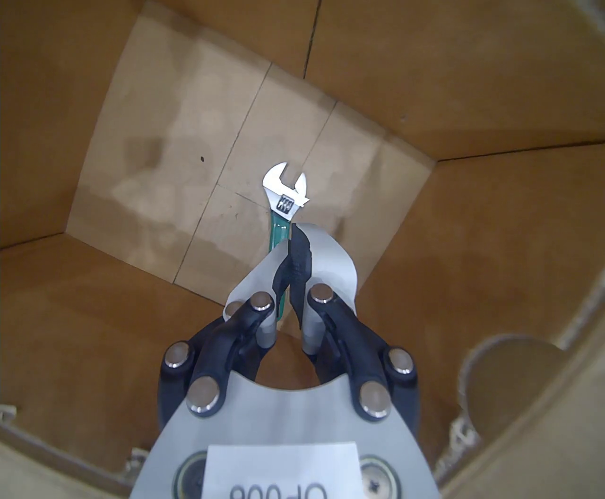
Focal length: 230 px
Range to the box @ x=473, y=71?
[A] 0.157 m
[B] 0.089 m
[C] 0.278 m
[B] 0.089 m
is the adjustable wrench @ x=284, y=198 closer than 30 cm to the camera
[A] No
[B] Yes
[B] Yes
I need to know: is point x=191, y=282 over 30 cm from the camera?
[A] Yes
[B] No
[B] No
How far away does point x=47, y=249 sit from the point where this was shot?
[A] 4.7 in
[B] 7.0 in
[B] 7.0 in
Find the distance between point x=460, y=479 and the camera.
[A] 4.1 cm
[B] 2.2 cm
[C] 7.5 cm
[C] 7.5 cm
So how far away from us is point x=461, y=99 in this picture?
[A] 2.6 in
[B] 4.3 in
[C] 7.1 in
[B] 4.3 in
